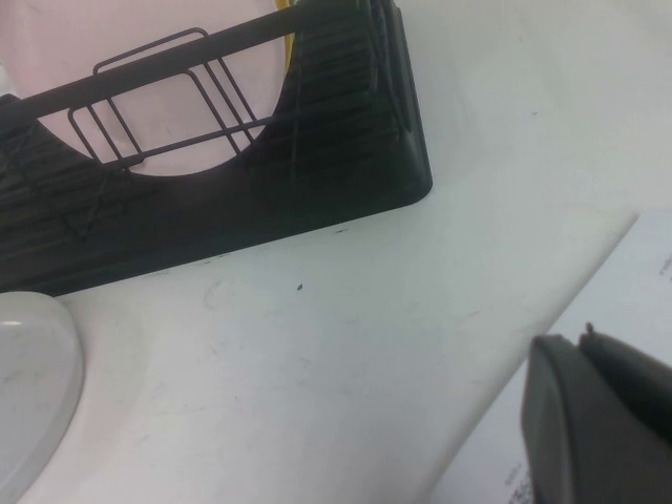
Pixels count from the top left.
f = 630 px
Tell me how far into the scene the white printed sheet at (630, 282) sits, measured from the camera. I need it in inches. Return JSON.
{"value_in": 10.9}
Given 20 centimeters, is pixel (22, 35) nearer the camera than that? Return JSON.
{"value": false}
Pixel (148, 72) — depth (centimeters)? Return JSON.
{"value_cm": 36.0}
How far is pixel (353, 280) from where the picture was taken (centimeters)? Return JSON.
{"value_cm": 34.9}
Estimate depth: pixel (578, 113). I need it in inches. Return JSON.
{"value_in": 15.3}
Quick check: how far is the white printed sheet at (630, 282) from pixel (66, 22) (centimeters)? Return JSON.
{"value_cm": 38.7}
